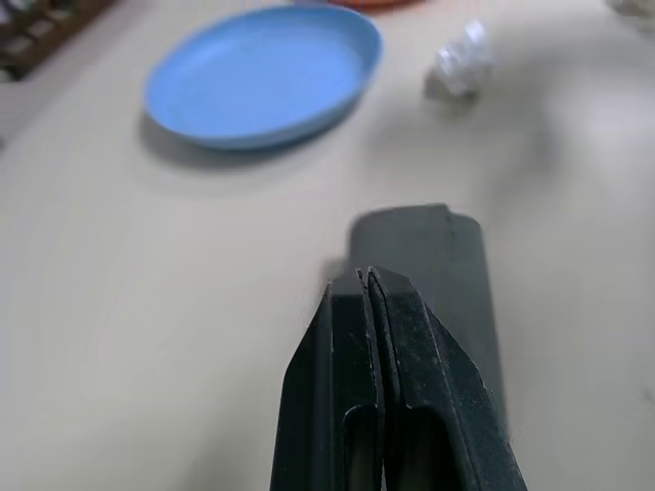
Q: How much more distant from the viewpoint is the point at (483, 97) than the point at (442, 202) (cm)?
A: ~4.6 cm
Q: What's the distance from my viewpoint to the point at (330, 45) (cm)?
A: ~33.5 cm
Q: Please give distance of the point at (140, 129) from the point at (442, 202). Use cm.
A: ~24.5 cm
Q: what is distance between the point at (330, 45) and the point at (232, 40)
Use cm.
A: ~9.8 cm
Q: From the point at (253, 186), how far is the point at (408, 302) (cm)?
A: ~19.9 cm
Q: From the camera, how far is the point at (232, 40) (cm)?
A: ~36.9 cm
